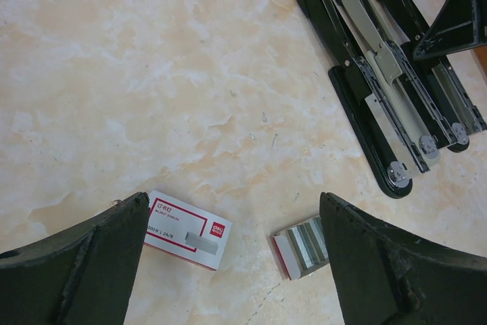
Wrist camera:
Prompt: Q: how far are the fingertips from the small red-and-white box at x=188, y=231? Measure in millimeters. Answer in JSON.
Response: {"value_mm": 84}

